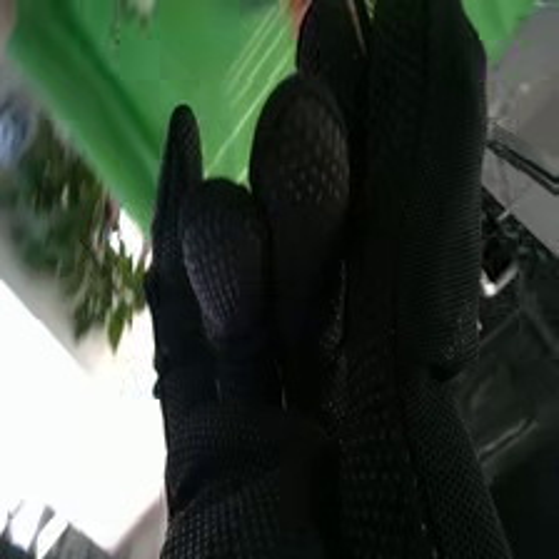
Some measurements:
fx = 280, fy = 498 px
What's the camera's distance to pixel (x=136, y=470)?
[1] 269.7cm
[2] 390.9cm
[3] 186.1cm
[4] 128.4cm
[1]
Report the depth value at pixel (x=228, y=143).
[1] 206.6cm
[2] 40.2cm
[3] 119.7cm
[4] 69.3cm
[3]
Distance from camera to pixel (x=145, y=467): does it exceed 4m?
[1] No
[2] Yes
[1]
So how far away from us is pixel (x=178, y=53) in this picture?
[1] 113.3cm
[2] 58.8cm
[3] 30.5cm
[1]
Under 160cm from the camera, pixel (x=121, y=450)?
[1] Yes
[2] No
[2]
